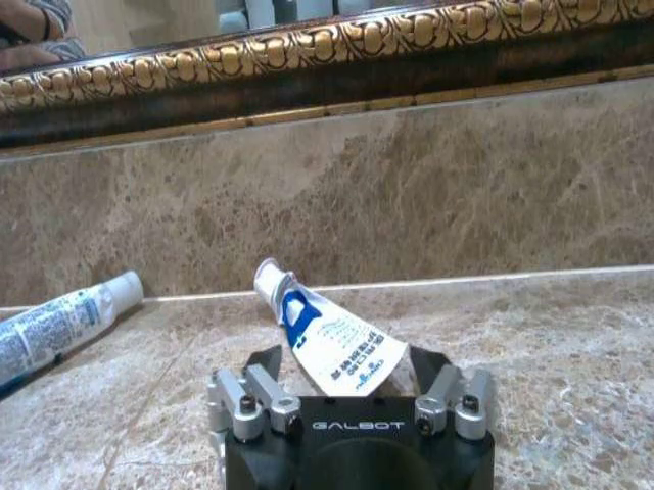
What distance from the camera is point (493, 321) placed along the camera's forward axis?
26.0 cm

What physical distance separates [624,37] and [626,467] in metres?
0.235

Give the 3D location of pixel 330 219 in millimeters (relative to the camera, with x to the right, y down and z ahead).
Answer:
(1, -22, 314)

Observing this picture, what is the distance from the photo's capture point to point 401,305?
0.962ft

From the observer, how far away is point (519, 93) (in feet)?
0.891

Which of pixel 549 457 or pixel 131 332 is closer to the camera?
pixel 549 457

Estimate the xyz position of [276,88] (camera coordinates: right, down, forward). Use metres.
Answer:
(-0.046, -0.105, 0.286)

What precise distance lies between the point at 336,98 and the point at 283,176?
0.071m

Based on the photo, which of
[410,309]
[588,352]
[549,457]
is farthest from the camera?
[410,309]

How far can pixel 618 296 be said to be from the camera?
0.264 meters

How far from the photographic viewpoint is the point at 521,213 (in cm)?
29.5

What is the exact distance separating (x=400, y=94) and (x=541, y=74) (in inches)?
4.43

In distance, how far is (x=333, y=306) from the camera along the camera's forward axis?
26.9cm

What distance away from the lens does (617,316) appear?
0.806 feet

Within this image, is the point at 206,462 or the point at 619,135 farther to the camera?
the point at 619,135

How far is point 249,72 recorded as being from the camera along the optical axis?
0.918 ft

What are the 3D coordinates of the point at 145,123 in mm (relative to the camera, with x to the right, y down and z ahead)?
(-171, -90, 308)

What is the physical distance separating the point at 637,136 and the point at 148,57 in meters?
0.412

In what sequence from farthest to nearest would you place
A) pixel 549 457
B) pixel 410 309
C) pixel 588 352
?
pixel 410 309 > pixel 588 352 > pixel 549 457

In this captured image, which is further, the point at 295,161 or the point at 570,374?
the point at 295,161

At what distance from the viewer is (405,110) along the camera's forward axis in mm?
283

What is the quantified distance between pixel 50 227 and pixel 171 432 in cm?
25.5

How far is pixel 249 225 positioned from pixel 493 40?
0.782 ft
